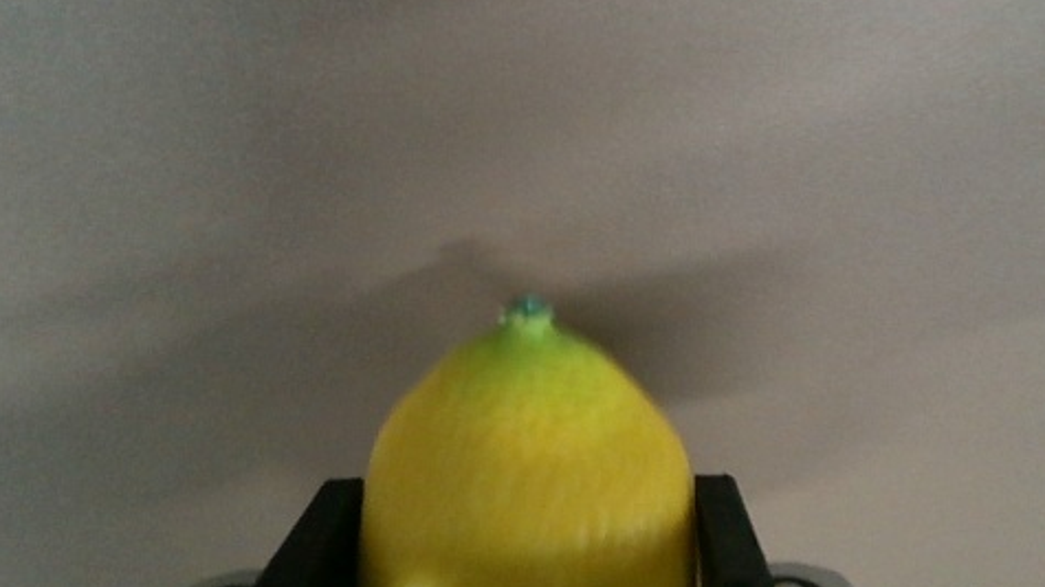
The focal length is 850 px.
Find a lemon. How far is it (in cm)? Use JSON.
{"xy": [529, 482], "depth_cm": 12.4}
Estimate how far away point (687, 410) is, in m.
0.198
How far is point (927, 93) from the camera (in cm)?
16.5
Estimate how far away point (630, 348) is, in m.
0.188
